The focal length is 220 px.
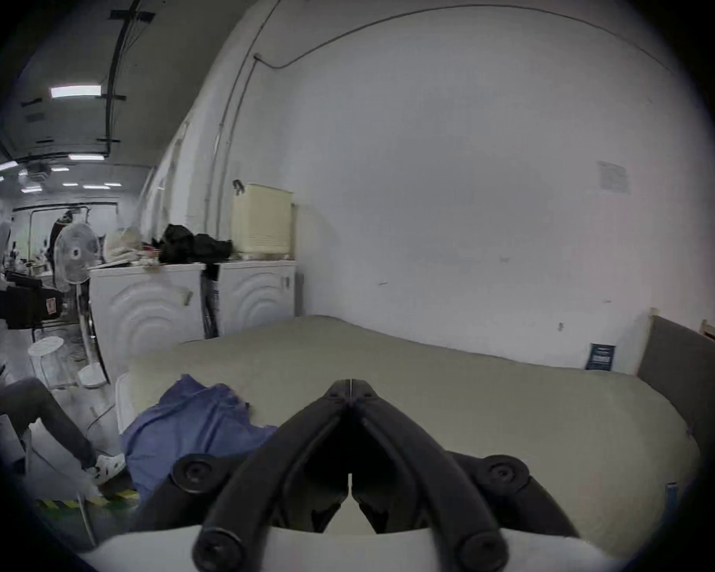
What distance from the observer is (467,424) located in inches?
18.02

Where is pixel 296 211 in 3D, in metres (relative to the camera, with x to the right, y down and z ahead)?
(-0.460, -0.564, 1.578)

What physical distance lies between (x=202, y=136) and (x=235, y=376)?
1974mm

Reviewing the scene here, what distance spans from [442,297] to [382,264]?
381 mm

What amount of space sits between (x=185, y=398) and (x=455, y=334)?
113.4 cm

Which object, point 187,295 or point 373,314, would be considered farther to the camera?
point 373,314

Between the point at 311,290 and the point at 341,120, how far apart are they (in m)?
1.268

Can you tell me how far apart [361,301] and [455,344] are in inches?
23.50

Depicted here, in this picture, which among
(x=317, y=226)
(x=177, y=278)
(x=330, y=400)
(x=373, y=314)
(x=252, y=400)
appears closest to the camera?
(x=330, y=400)

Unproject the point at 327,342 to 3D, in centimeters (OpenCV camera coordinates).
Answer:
(-13.6, 25.8, 97.6)

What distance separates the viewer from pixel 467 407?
0.532 meters

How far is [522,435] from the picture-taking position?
37.5cm

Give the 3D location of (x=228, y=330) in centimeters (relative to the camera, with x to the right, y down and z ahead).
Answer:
(-67.6, 23.2, 102.5)

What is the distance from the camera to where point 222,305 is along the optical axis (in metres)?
0.988

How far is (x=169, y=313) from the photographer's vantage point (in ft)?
2.438

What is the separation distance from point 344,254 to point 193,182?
1.426m

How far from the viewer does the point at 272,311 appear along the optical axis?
4.190 feet

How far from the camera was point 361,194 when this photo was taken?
50.25 inches

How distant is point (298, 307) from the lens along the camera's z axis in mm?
1625

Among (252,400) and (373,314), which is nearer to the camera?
(252,400)

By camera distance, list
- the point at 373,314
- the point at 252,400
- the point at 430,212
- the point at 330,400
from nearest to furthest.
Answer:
the point at 330,400, the point at 252,400, the point at 430,212, the point at 373,314

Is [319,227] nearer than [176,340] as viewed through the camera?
No

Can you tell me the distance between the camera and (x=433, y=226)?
1.070 m
